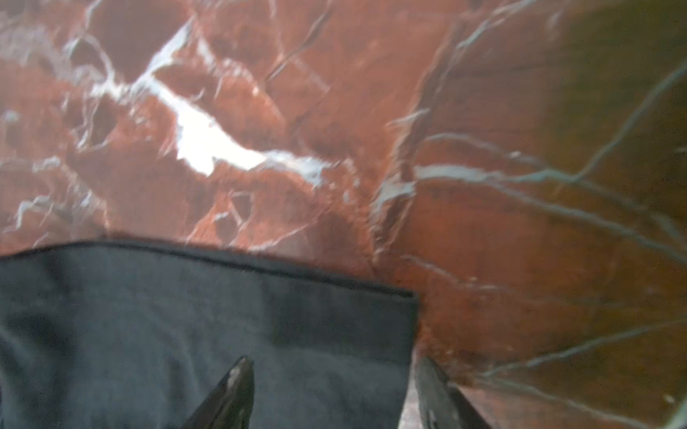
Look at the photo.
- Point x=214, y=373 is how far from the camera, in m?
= 0.114
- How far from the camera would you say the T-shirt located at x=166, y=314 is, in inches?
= 4.6
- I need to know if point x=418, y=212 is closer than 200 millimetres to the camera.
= yes
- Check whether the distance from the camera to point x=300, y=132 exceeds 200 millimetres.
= no
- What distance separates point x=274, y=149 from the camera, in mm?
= 99
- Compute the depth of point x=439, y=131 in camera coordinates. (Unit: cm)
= 8.6
